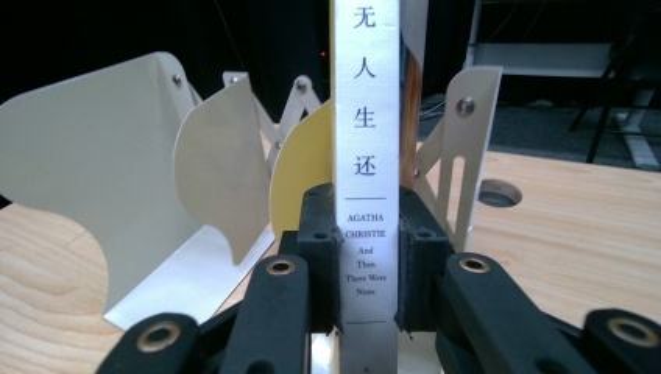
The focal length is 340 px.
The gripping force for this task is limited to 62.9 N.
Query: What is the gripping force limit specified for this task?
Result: The gripping force limit is 62.9 N.
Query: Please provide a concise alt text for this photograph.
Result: A black gripper holds a slim volume upright in front of a metal rack with curved dividers.
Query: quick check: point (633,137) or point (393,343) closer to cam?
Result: point (393,343)
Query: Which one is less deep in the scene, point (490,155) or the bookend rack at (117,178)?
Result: bookend rack at (117,178)
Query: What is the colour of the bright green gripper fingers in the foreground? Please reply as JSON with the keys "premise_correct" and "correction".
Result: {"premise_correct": false, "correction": "The gripper fingers are black, not bright green."}
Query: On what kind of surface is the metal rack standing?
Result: The rack is standing on a tabletop with a light wood-grain finish.
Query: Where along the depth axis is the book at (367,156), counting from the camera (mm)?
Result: 78
